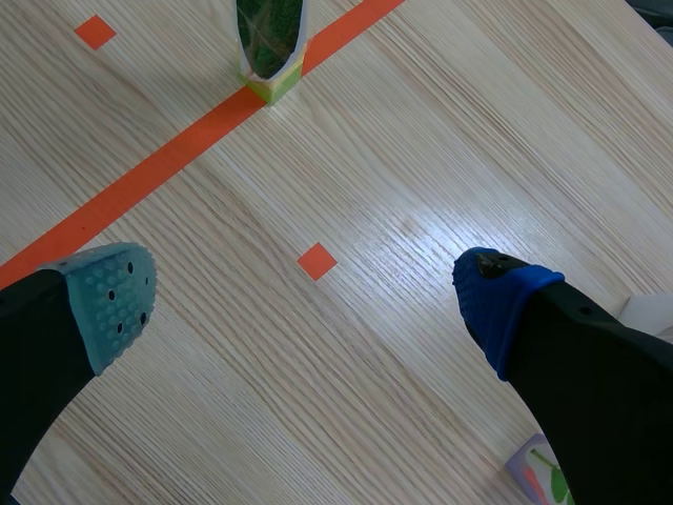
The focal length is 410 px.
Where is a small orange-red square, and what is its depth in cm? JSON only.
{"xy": [317, 262], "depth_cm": 27.6}
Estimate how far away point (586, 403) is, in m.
0.075
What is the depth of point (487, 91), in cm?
33.2
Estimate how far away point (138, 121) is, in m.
0.271
